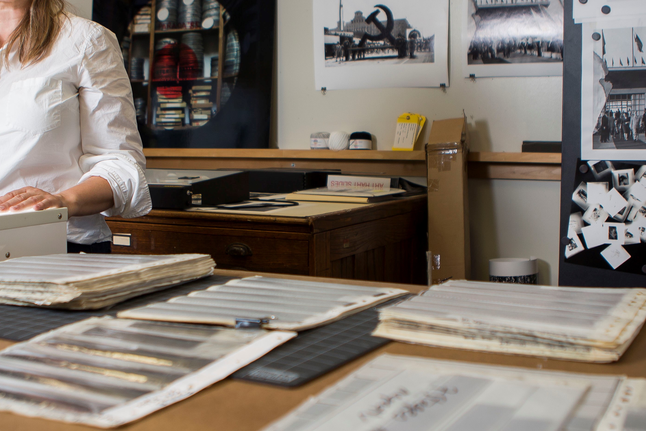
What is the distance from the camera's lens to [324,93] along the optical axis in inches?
122

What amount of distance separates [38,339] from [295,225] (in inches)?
57.2

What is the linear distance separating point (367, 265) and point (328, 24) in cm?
106

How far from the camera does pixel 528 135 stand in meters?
2.77

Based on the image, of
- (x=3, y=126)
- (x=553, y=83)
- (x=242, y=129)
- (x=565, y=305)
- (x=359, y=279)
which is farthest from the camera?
(x=242, y=129)

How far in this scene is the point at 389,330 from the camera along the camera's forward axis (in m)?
0.85

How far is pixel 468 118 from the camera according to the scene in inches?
112

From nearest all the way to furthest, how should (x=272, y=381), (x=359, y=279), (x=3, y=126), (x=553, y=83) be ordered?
(x=272, y=381) → (x=3, y=126) → (x=359, y=279) → (x=553, y=83)

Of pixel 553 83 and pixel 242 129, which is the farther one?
pixel 242 129

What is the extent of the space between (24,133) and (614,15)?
1.35m

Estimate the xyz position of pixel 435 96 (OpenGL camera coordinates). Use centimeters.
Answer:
(41, 44, -290)

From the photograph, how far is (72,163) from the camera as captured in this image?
70.4 inches

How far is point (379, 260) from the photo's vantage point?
102 inches

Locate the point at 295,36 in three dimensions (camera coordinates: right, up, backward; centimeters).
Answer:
(-11, 71, -313)

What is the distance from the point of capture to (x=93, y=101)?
5.80ft

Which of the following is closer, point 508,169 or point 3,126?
point 3,126

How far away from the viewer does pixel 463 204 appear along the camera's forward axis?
8.91 ft

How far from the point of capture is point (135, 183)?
66.8 inches

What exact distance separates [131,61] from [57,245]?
228cm

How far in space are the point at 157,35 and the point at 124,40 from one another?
177 mm

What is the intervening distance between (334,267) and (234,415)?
170 cm

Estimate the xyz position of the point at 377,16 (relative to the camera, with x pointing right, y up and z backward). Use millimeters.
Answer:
(205, 750, -2959)

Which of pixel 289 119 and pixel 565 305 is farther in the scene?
pixel 289 119
